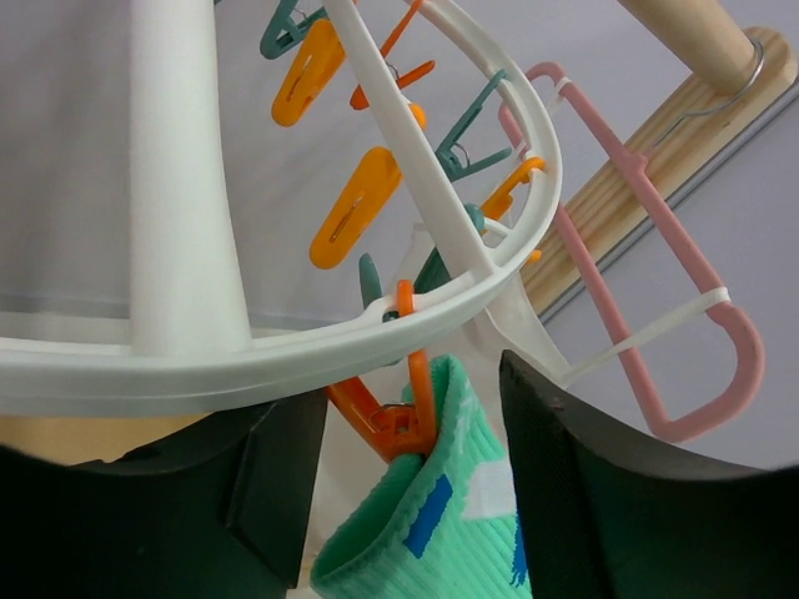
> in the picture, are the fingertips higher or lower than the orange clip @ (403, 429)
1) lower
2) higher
2)
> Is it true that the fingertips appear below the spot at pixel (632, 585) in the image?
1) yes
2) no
2)
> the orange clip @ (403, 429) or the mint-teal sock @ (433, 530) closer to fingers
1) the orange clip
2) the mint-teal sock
1)
